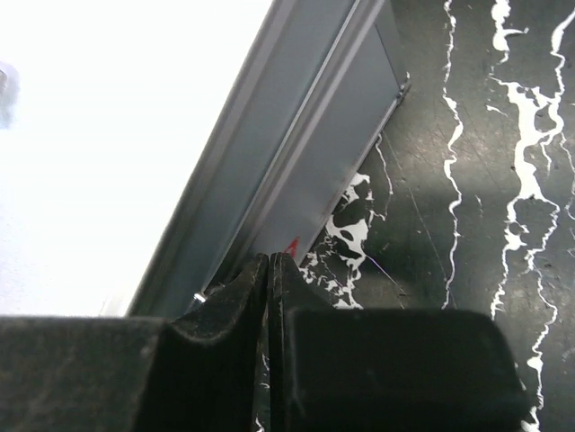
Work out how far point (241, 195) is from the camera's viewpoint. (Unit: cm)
9.9 cm

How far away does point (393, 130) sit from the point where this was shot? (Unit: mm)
212 mm

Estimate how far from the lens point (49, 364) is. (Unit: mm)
30 mm

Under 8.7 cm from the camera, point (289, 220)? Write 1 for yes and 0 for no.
0

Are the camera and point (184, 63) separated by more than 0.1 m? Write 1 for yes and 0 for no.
0

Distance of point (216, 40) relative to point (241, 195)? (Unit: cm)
4.0 cm

